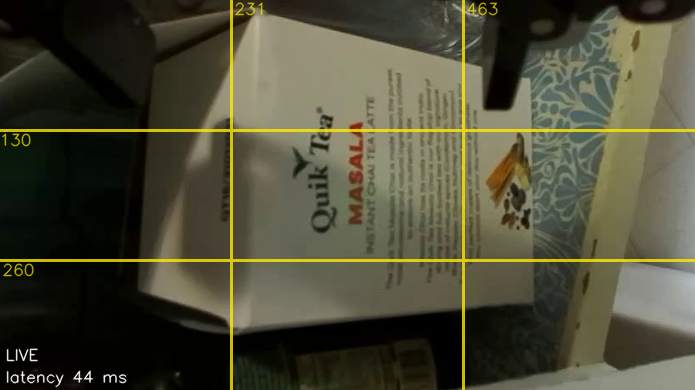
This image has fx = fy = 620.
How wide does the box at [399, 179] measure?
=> Edge to edge, the box at [399, 179] spans 93 mm.
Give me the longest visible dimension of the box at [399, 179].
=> The estimate for the length of the box at [399, 179] is 149 mm.
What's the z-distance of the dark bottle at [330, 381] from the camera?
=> The dark bottle at [330, 381] has a depth from the camera of 231 mm.
